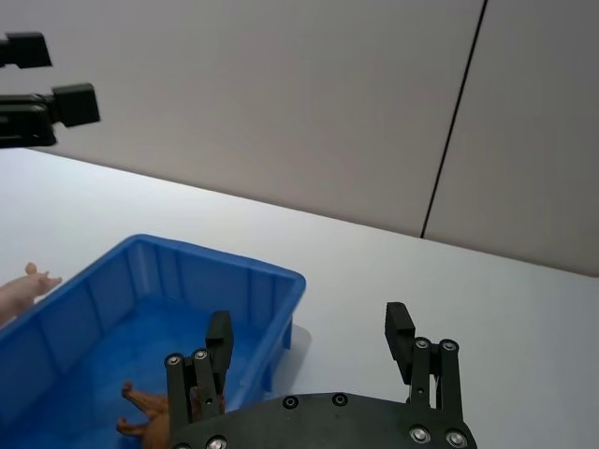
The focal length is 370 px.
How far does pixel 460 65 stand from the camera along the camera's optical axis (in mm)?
415

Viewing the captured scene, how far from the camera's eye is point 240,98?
524 mm

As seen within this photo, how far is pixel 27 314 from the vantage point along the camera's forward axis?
263 millimetres

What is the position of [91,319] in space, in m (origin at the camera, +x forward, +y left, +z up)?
(0.313, 0.177, -0.081)

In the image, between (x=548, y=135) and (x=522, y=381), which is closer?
(x=522, y=381)

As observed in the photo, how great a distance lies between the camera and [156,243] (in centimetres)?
34.8

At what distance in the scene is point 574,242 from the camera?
456mm

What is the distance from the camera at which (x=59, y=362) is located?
11.41 inches

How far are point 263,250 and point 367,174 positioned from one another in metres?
0.178

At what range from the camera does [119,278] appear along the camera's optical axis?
338 millimetres

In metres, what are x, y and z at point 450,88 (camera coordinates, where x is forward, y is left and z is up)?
(0.429, -0.179, 0.160)

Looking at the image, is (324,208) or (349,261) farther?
(324,208)

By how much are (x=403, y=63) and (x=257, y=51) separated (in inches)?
7.45

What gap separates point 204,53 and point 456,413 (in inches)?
20.73

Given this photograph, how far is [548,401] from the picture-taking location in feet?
1.004

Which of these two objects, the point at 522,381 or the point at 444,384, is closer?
the point at 444,384

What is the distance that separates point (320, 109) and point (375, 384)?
344 mm
